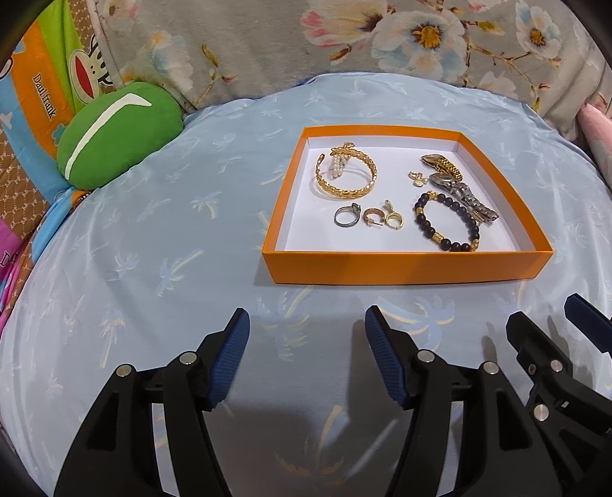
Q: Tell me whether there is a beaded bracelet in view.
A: Yes, there is one.
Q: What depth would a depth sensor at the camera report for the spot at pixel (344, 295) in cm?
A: 14 cm
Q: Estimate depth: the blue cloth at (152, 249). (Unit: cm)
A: 20 cm
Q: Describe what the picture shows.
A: Black gripper fingers with blue pads are in front of an orange-rimmed tray with a white inside holding bracelets, rings and other small jewelry on a light blue patterned cloth, with a green cushion-like object and floral fabric behind.
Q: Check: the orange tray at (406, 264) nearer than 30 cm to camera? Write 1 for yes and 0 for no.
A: 1
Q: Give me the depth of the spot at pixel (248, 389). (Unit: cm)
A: 11 cm
